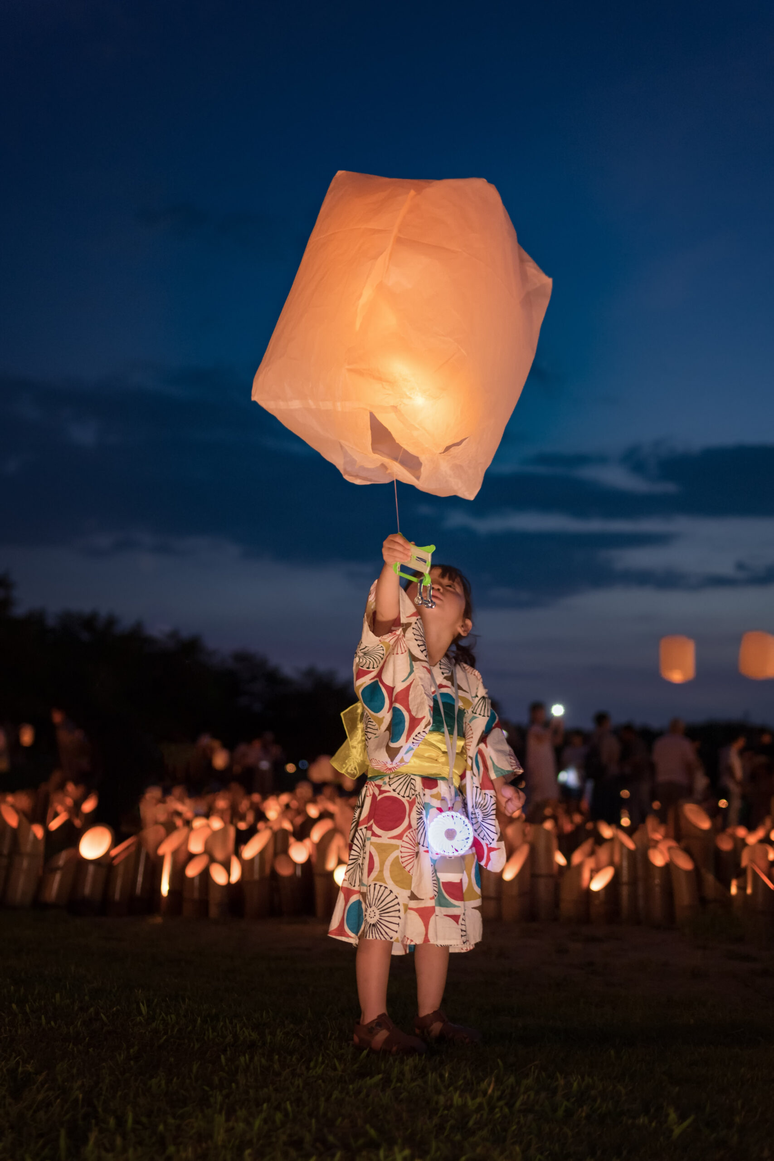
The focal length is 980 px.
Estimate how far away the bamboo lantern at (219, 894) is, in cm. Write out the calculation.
Endpoints: (218, 863), (218, 919)
Physical span ≈ 36.5 cm
Apparent span = 919 - 863 = 56 px
Depth = focal length * physical span / apparent span = 980 * 36.5 / 56 = 638.8 cm
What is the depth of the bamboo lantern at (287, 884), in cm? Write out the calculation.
Endpoints: (285, 853), (295, 916)
Physical span ≈ 42.1 cm
Apparent span = sqrt((295 - 285)^2 + (916 - 853)^2) = 64 px
Depth = focal length * physical span / apparent span = 980 * 42.1 / 64 = 644.7 cm
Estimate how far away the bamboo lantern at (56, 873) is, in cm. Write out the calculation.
Endpoints: (64, 849), (52, 906)
Physical span ≈ 37.7 cm
Apparent span = sqrt((64 - 52)^2 + (906 - 849)^2) = 58 px
Depth = focal length * physical span / apparent span = 980 * 37.7 / 58 = 637.0 cm
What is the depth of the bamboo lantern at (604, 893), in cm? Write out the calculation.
Endpoints: (603, 867), (603, 923)
Physical span ≈ 36.5 cm
Apparent span = 923 - 867 = 56 px
Depth = focal length * physical span / apparent span = 980 * 36.5 / 56 = 638.8 cm
